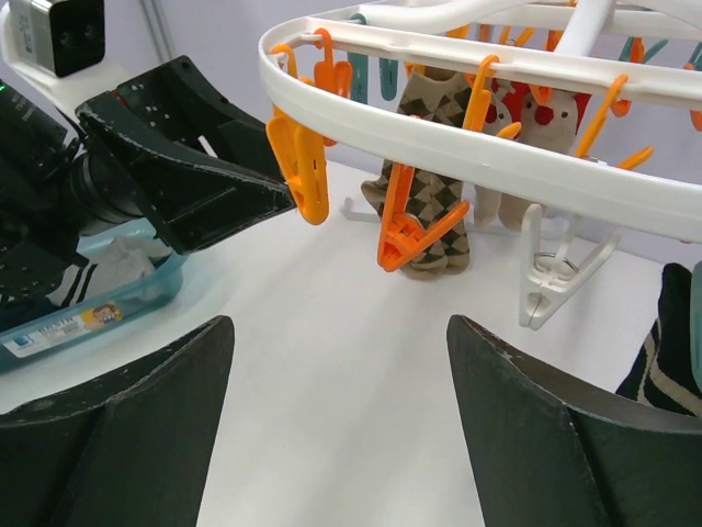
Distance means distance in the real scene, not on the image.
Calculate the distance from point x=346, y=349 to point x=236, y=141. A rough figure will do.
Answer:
That's roughly 0.34 meters.
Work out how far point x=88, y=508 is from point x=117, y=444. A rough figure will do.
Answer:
I get 0.01 meters.
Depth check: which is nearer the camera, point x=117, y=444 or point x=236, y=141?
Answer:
Closer: point x=117, y=444
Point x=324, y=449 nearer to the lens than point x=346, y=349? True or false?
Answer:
True
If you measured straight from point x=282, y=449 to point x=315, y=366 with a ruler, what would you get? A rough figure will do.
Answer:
It's about 0.11 meters.
